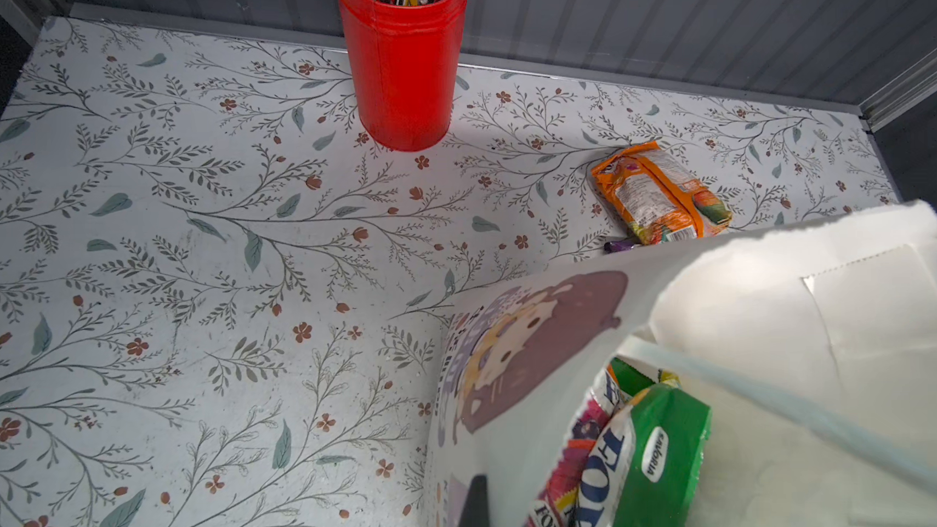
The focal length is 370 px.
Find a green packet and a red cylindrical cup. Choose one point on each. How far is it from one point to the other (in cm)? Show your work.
Green packet: at (644, 460), depth ≈ 18.7 cm
Red cylindrical cup: at (403, 42), depth ≈ 30.5 cm
Difference across the image ≈ 31.0 cm
Depth difference = 30.5 − 18.7 = 11.8 cm
Distance = √(difference across the image² + depth difference²) = √(31.0² + 11.8²) = 33.2 cm
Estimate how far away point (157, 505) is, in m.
0.28
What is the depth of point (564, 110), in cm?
49.0
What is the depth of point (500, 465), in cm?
8.3
